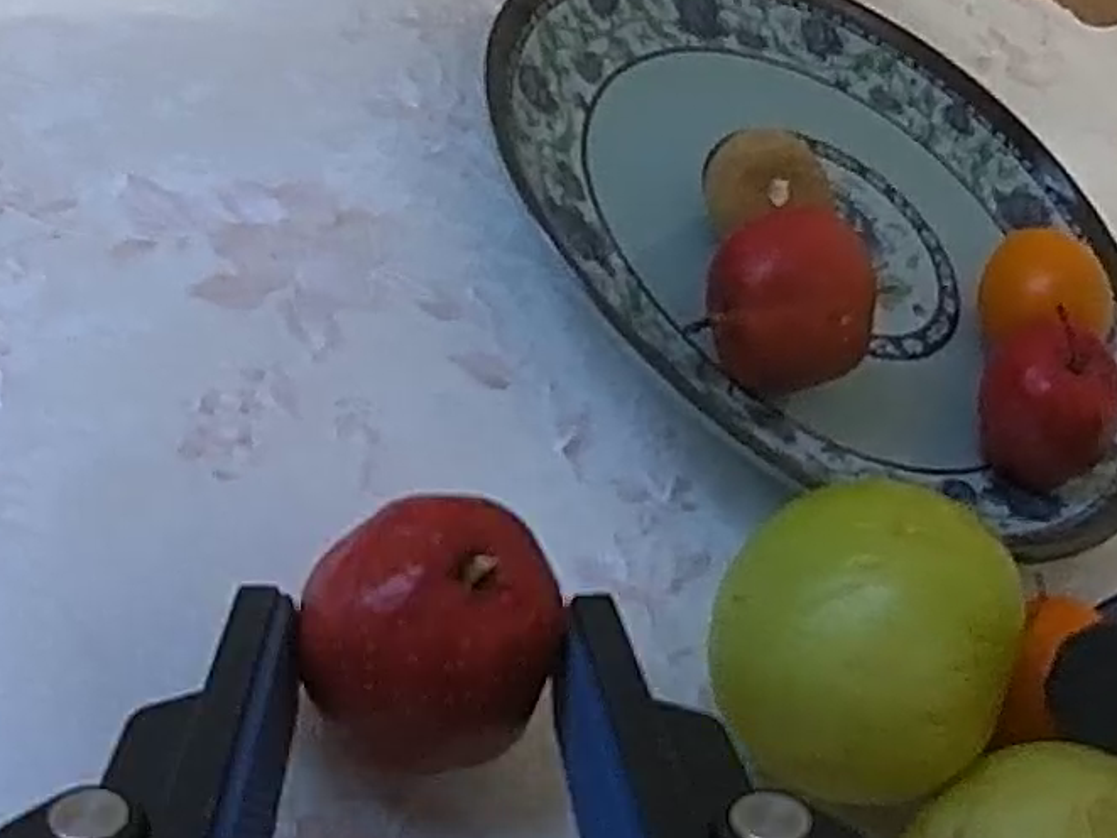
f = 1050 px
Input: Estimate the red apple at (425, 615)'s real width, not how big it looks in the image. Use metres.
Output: 0.030
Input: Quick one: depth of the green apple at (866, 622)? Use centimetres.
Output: 11.8
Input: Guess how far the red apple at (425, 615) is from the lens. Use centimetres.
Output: 10.8
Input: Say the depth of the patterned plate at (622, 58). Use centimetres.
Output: 23.3
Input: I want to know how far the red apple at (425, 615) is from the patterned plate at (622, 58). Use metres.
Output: 0.166
